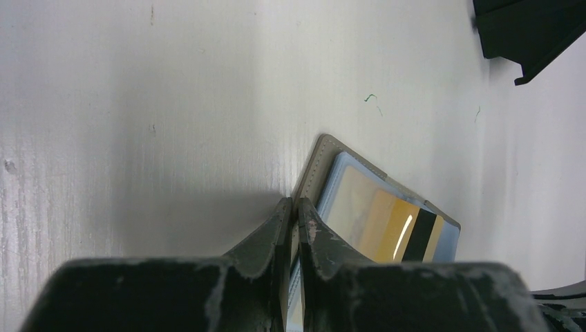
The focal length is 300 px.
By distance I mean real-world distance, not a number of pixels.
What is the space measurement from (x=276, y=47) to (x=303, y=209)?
79 mm

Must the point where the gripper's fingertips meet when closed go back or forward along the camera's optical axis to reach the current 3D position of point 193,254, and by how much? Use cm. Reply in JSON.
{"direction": "back", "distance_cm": 2.3}

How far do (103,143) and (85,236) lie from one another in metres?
0.034

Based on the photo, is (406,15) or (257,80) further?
(406,15)

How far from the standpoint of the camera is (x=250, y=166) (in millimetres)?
139

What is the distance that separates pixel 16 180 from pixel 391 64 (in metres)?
0.192

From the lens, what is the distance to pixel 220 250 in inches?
5.24

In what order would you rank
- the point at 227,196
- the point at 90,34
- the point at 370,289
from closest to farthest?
1. the point at 370,289
2. the point at 90,34
3. the point at 227,196

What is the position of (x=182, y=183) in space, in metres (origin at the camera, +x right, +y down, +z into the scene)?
(-0.048, 0.007, 0.123)

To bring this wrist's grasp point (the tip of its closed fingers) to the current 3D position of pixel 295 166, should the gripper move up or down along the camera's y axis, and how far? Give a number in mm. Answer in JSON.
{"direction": "up", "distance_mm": 19}

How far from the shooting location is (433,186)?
0.736 feet

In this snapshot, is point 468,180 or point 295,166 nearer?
point 295,166

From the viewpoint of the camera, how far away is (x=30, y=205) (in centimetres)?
9.6

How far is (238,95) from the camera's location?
0.135 meters

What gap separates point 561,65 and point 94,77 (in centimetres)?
48.9

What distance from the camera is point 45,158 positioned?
9.8cm

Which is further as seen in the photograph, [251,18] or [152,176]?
[251,18]

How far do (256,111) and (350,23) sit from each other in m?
0.081

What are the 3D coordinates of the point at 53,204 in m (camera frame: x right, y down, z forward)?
(-0.082, 0.013, 0.100)

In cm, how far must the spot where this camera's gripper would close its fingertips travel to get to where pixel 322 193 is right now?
1.8

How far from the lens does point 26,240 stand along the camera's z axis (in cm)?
9.6

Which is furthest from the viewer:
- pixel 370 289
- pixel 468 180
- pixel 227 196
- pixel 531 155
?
pixel 531 155

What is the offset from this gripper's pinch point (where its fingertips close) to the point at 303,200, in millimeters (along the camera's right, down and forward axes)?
(5, -3, -11)

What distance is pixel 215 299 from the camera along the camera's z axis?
3.1 centimetres

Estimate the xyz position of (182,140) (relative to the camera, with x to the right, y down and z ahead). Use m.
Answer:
(-0.047, -0.011, 0.122)

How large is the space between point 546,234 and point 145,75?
1.525 feet

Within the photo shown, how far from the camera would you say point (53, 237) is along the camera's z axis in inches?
3.94
